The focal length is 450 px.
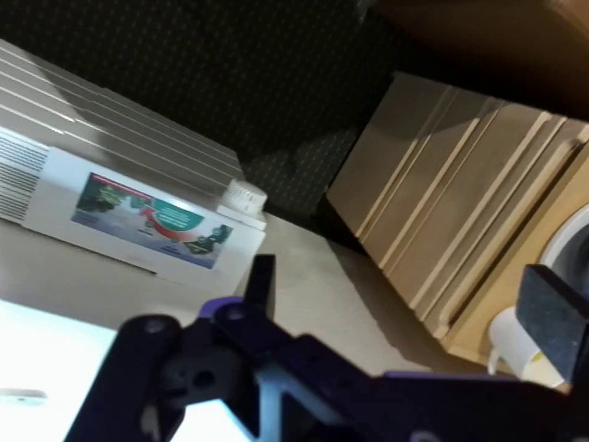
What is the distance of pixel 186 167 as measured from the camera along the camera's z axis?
0.798 m

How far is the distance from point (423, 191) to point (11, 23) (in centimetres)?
97.9

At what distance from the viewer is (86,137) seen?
0.668m

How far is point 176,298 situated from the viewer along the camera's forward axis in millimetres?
650

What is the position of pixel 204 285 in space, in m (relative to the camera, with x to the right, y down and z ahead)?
(-0.138, 0.100, 0.705)

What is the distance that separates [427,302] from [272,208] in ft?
2.262

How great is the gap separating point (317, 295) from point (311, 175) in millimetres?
503

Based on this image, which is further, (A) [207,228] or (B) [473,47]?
(B) [473,47]

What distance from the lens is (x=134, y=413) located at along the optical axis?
8.2 cm

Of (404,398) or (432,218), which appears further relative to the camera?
(432,218)

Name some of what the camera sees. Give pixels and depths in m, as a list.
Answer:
- soap (19, 396): 0.510 m

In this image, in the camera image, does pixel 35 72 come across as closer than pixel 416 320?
Yes

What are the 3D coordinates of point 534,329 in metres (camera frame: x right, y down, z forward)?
(0.080, 0.036, 0.145)

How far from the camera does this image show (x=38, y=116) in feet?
2.142

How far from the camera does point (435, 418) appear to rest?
0.076 metres

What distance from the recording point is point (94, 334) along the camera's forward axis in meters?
0.502

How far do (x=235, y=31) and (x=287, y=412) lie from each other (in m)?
1.176

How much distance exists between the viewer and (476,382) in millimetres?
93
